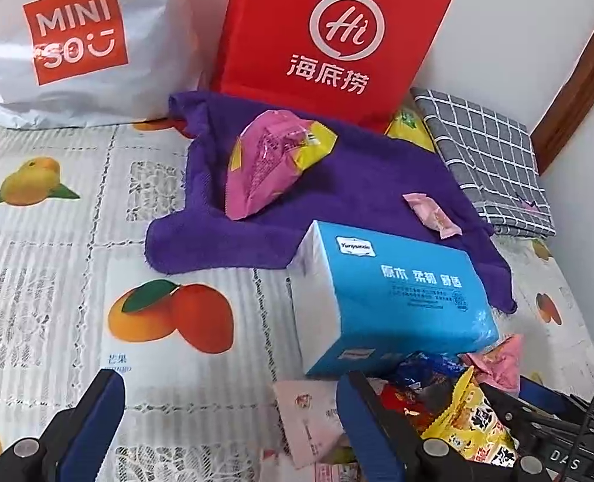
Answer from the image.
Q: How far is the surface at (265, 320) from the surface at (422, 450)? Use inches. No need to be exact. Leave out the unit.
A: 7
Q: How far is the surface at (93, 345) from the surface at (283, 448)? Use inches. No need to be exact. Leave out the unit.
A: 5
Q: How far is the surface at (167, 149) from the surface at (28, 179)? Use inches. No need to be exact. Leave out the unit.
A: 5
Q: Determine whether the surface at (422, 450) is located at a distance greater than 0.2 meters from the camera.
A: no
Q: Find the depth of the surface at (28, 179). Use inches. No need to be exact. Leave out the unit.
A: 10
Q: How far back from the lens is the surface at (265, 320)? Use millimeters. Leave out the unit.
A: 245
